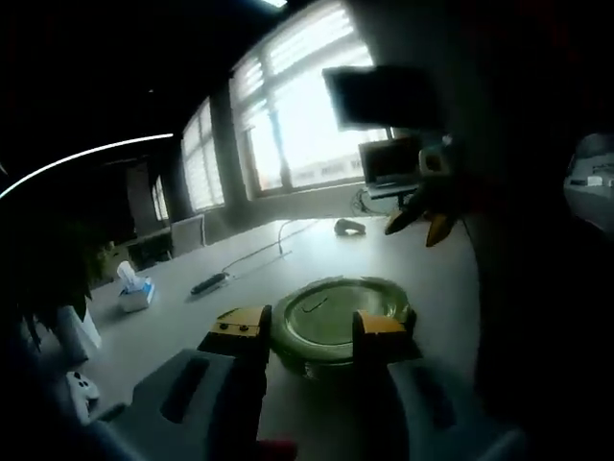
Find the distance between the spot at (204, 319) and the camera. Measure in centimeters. It's 35.0 centimeters away.
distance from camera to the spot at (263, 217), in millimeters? Looks like 2257 millimeters.
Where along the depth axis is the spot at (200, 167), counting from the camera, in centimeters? It's about 328.1 centimeters away.
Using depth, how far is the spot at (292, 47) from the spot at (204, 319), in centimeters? My estimate is 223.5 centimeters.
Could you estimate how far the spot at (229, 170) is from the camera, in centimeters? Its depth is about 247.4 centimeters.
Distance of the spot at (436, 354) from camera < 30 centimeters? yes
